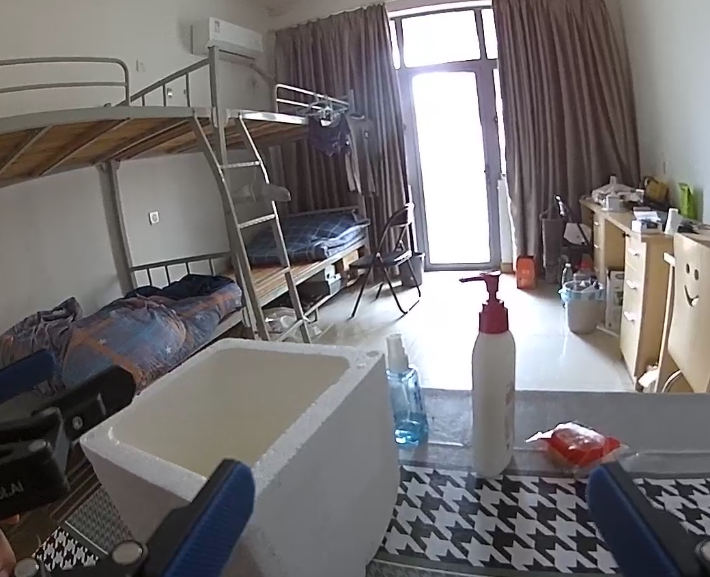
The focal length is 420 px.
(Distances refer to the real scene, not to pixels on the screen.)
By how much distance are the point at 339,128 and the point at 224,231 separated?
4.279ft

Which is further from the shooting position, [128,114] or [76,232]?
[76,232]

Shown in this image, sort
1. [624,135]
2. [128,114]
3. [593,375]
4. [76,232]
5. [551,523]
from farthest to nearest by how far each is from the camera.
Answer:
[624,135] > [76,232] > [593,375] > [128,114] > [551,523]

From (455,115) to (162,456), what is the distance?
3.86 m

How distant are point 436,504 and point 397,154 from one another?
3.64 meters

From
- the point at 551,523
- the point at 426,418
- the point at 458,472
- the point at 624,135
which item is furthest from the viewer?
the point at 624,135

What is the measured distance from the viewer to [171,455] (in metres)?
0.30

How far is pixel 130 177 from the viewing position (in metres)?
2.50

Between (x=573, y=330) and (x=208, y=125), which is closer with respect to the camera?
(x=208, y=125)

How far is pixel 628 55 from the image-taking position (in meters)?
2.66

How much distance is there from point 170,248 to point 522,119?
9.891 ft

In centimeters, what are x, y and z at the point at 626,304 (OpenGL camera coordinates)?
(133.9, -4.3, -177.1)

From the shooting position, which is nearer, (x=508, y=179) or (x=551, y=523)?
(x=551, y=523)

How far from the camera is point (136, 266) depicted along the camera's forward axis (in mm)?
2489

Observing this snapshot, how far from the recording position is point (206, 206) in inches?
127.60

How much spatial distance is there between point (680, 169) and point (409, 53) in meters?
2.65

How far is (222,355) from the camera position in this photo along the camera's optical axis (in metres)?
0.36

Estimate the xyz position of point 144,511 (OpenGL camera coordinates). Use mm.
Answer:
(-140, -133, -214)

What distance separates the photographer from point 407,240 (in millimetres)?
3477

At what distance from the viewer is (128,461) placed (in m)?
0.21

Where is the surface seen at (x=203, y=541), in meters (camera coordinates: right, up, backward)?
(-0.036, -0.054, -0.077)

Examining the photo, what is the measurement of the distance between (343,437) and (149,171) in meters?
2.98

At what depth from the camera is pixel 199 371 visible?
33.9 cm
